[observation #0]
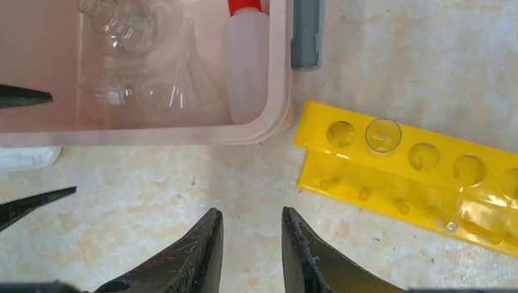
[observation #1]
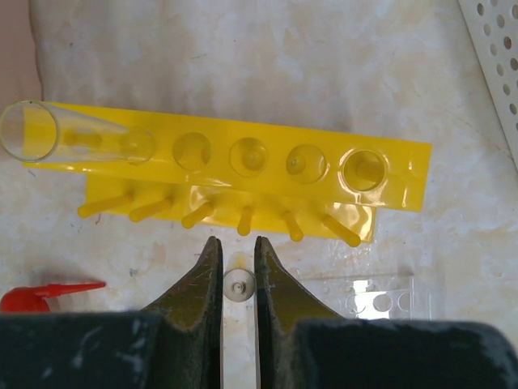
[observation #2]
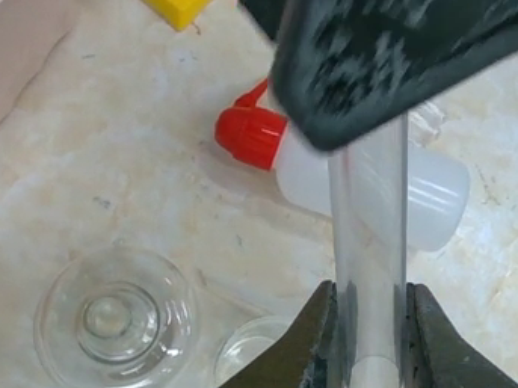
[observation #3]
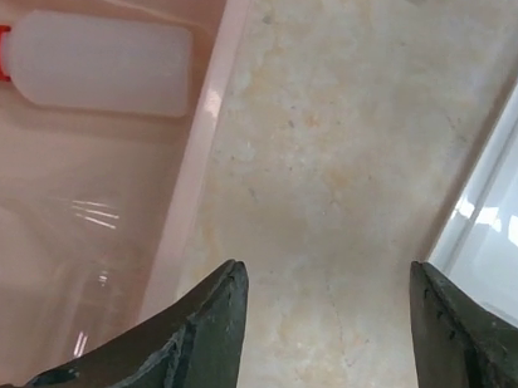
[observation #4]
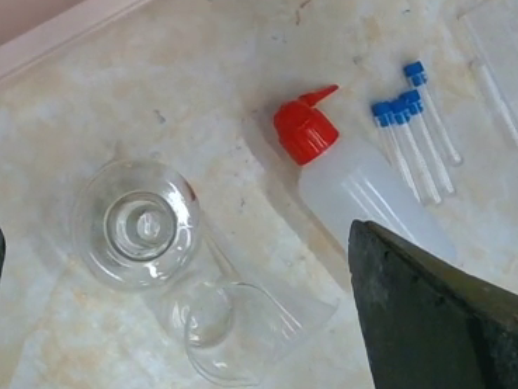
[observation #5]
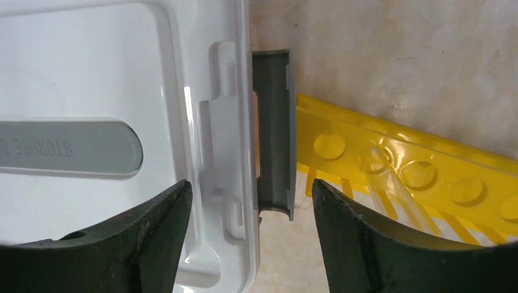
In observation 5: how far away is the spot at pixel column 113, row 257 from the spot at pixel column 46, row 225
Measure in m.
about 0.163 m

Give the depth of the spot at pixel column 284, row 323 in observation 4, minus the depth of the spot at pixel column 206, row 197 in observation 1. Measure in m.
0.156 m

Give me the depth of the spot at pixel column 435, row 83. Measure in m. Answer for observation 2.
about 0.079 m

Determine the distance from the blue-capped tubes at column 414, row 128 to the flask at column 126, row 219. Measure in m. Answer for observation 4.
about 0.243 m

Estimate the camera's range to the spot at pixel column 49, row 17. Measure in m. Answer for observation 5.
about 0.138 m

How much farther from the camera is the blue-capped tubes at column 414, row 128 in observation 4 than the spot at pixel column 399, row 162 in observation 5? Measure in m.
0.288 m

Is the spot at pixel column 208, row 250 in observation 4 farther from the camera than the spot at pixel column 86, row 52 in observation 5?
yep

